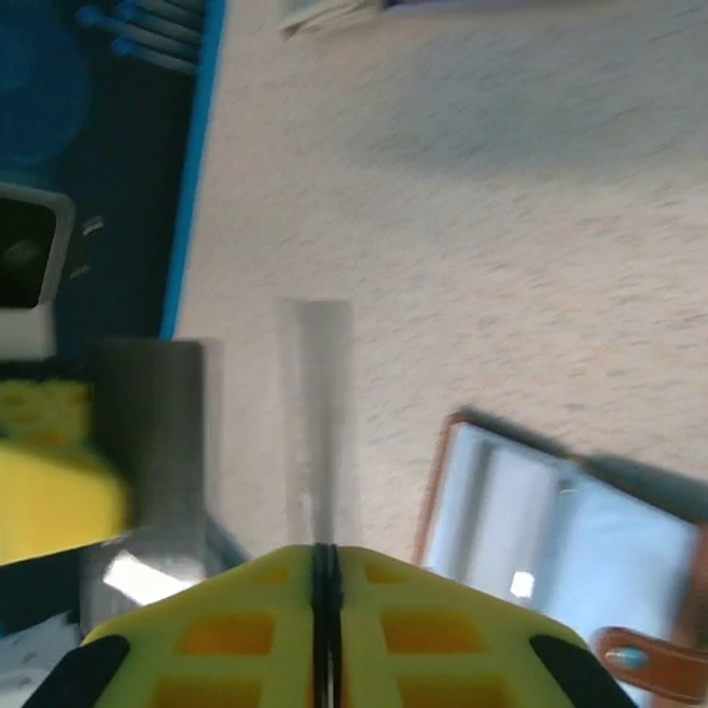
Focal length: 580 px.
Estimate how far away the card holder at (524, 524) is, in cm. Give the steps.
Physical size ≈ 16.1 cm
Opposite edges: (429, 484), (703, 630)
Size in pixels = √((703 − 429)² + (630 − 484)²) = 310 px
Depth = focal length × physical size ÷ size in pixels = 580 × 16.1 ÷ 310 = 30.1 cm
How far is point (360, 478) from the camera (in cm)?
42.1
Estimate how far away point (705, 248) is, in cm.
24.3
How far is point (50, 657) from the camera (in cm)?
45.8
